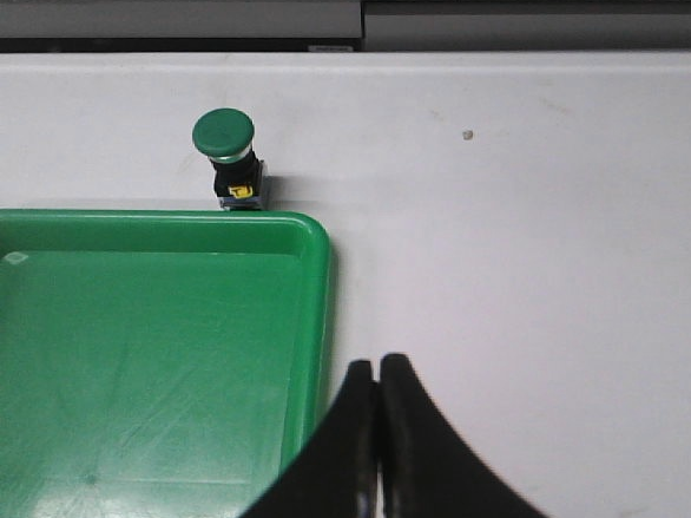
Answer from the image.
<question>How far away does the green button sit from the point where this was shot?</question>
<answer>Seen from the camera, the green button lies at a depth of 36.2 centimetres.</answer>
<question>How far vertically does the green button sit from the gripper's forward line, in the gripper's own frame?</question>
<answer>In the gripper frame, the green button's up/down displacement from the approach line is 0.8 centimetres up.</answer>
<question>Robot, how far are your fingertips from the green tray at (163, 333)?</question>
<answer>Distance from the claw tips to the green tray is estimated at 29.5 centimetres.</answer>
<question>left or right to line up w/ the green button?</question>
<answer>Horizontally, the green button is offset from the gripper to the left.</answer>
